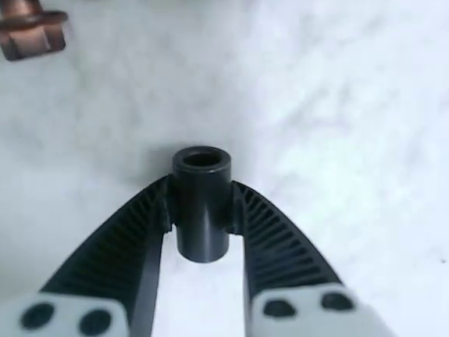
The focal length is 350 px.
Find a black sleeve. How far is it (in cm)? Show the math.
Position in the image: (201, 216)
Edges: (197, 262), (201, 146)
Size in pixels = √((201 − 197)² + (262 − 146)²) = 116 px
Real size ≈ 4.3 cm
Distance from the camera = focal length × real size ÷ size in pixels = 350 × 4.3 ÷ 116 = 13.0 cm
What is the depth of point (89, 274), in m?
0.090
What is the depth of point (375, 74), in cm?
12.4
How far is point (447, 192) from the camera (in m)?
0.145
